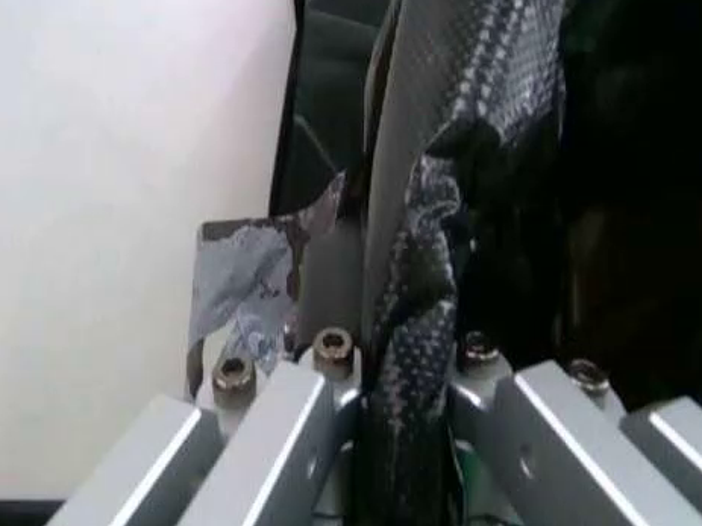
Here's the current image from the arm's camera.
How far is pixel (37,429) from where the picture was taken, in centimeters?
I'd say 44.1cm.
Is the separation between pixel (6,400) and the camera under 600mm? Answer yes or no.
yes
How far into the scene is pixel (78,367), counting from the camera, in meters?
Somewhere near 0.434m.
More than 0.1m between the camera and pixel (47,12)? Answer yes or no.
yes
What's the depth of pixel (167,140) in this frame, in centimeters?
I'd estimate 39.4cm.
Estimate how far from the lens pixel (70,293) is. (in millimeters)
Roughly 411mm.
